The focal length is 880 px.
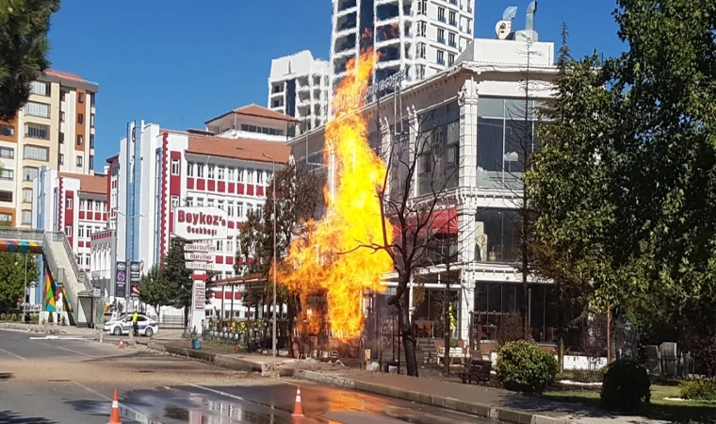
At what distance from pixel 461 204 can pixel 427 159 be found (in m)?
4.61

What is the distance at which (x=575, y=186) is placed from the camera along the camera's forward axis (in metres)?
17.7

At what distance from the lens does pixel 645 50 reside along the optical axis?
1667cm

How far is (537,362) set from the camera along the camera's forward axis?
22.3 m

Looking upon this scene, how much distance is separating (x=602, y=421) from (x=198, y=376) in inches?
587

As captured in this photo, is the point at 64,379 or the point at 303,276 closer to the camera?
the point at 64,379

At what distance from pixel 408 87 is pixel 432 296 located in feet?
37.6

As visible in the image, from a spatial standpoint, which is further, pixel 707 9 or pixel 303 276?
pixel 303 276

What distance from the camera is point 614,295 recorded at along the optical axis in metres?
16.7

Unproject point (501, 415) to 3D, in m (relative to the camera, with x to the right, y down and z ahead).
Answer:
(3.01, 4.27, 18.41)

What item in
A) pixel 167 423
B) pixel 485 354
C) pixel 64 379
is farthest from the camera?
pixel 485 354

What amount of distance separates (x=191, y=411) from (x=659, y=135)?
10762 millimetres

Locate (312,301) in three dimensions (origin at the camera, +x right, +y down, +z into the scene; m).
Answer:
(-1.94, 3.82, 37.38)

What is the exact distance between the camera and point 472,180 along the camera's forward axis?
43.6 meters

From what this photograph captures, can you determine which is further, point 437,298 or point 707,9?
point 437,298

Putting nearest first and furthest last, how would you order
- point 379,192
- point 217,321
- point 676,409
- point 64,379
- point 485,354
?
1. point 676,409
2. point 64,379
3. point 379,192
4. point 485,354
5. point 217,321

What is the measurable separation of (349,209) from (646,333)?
13586 mm

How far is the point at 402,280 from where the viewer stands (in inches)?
1099

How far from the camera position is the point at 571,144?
59.6 feet

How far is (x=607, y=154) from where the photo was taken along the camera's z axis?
17.7 m

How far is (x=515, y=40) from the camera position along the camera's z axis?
5131 cm

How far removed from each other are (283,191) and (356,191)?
13.3 ft

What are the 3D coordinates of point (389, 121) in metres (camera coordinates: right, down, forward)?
(1.76, -5.08, 49.16)
